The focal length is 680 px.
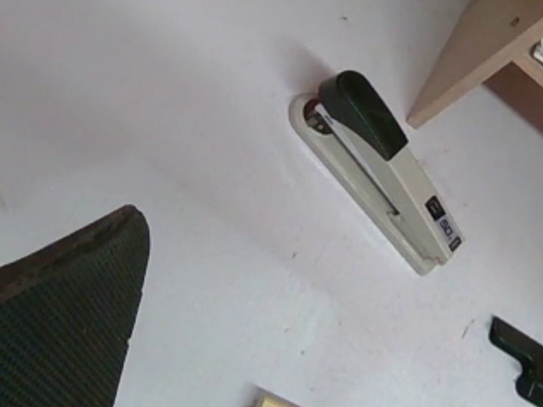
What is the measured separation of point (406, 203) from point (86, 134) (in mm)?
202

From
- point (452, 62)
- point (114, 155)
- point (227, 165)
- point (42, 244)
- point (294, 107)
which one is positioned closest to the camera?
point (42, 244)

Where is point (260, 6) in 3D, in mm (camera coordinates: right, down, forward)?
(-8, -146, 492)

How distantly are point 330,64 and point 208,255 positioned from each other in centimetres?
17.9

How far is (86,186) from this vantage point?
1.316ft

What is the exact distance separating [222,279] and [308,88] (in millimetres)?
156

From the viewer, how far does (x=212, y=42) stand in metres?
0.466

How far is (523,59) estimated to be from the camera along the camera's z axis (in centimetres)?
41.2

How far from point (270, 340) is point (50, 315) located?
31.2cm

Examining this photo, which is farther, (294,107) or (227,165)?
(294,107)

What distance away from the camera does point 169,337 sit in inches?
15.45

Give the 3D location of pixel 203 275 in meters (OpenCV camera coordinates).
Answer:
(-0.038, 0.041, 0.411)

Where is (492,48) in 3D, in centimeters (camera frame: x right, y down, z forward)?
(14.7, -10.3, 42.9)

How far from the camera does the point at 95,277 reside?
0.415 feet

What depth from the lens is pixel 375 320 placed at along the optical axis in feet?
1.466

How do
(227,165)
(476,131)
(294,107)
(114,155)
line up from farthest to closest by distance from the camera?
(476,131) > (294,107) > (227,165) > (114,155)

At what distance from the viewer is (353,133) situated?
43.6 centimetres

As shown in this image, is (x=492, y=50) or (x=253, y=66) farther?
(x=253, y=66)

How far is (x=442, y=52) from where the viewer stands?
1.803 feet

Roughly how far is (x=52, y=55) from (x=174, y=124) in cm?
8.2

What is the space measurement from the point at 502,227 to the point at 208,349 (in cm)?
25.5

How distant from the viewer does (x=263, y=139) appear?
0.458 meters

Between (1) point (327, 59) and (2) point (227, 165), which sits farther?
(1) point (327, 59)
